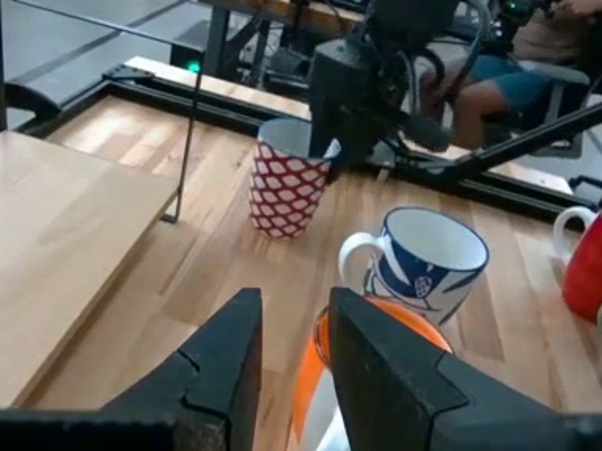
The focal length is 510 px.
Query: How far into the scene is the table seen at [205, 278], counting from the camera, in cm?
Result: That's 46.3cm.
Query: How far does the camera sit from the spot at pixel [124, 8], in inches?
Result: 152.1in from the camera.
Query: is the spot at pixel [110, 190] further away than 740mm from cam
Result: No.
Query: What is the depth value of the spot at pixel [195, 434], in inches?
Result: I'd say 1.4in.
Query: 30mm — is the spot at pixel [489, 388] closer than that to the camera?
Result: No.
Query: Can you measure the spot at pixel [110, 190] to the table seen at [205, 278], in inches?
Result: That's roughly 4.7in.
